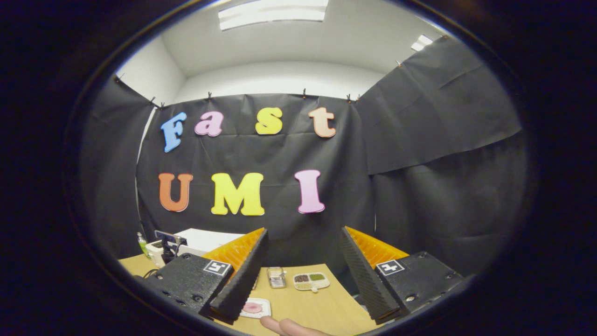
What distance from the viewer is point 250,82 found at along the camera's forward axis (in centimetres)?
114.9

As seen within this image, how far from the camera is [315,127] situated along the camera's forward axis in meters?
1.02

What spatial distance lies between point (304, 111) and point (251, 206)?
2.795ft

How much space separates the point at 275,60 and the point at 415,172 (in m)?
1.92

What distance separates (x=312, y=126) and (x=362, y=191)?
0.62m

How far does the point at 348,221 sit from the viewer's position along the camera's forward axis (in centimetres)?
88.3

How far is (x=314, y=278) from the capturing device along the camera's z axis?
0.54 meters

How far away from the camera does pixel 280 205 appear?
2.873ft

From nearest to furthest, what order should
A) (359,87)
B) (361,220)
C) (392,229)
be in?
1. (392,229)
2. (361,220)
3. (359,87)

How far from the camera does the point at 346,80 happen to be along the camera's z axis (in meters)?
1.31

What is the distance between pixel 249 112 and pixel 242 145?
31.1 cm

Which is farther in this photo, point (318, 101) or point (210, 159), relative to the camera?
point (318, 101)

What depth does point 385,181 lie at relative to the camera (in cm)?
82.5

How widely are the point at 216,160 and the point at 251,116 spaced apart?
1.439 feet

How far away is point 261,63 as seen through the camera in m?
1.26

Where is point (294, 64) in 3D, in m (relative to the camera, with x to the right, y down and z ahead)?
(-0.062, -1.415, 1.323)

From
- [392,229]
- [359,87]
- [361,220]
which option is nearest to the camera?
[392,229]

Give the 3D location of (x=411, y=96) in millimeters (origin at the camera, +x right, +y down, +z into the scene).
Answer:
(632, -481, 567)

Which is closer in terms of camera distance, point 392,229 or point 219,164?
point 392,229

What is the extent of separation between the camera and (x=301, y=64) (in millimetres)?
1329

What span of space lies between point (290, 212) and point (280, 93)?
1046 millimetres

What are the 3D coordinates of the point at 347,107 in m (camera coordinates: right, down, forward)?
(0.393, -0.602, 1.095)

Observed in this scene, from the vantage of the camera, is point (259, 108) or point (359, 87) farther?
point (359, 87)
